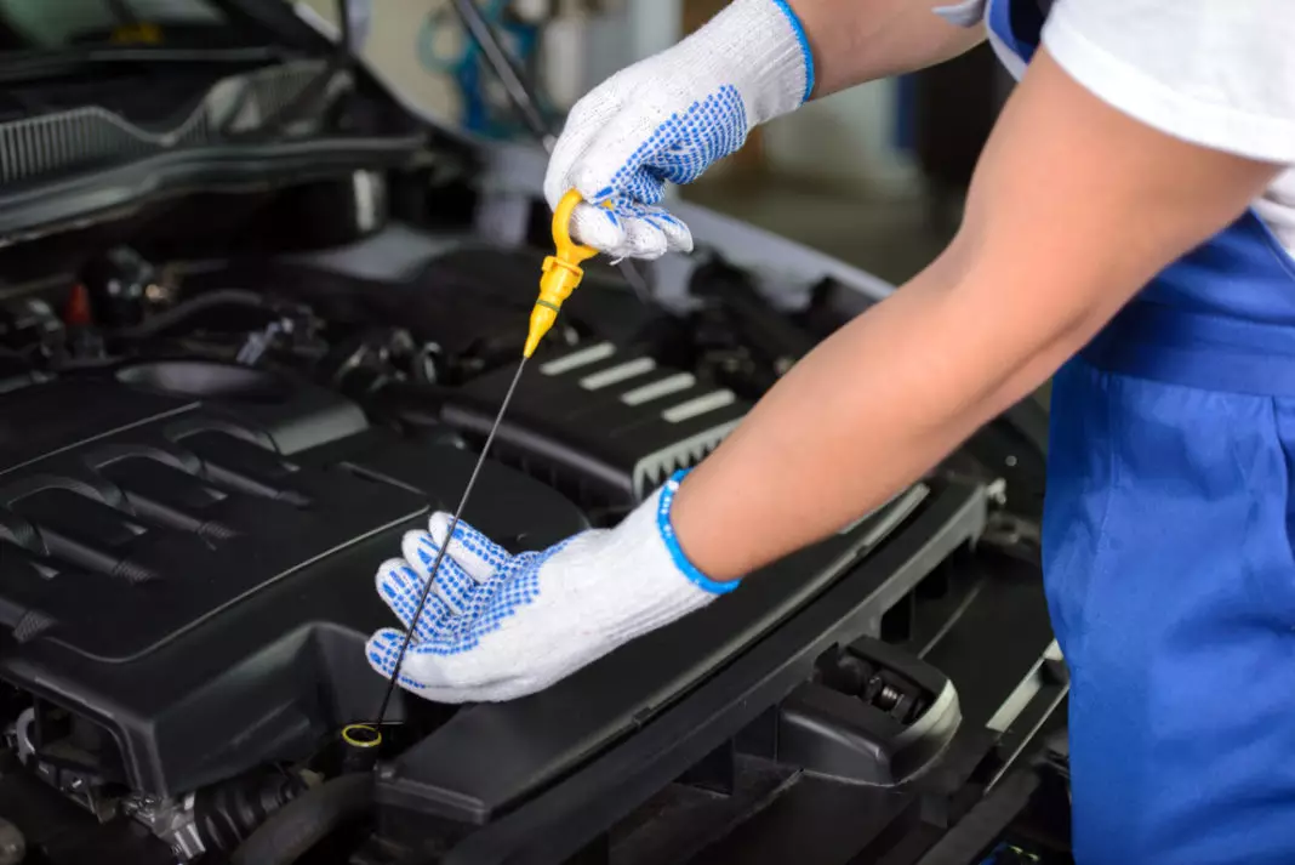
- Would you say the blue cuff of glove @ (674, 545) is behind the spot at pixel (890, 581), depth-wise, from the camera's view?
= No.
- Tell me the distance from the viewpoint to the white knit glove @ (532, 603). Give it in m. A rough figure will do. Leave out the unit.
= 1.16
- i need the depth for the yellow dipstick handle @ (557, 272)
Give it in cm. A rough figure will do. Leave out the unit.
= 123
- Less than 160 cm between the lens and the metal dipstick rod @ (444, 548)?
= Yes.
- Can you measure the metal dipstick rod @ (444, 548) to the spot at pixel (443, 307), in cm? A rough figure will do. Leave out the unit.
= 53
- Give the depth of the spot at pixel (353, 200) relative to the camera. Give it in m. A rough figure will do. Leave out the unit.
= 1.83
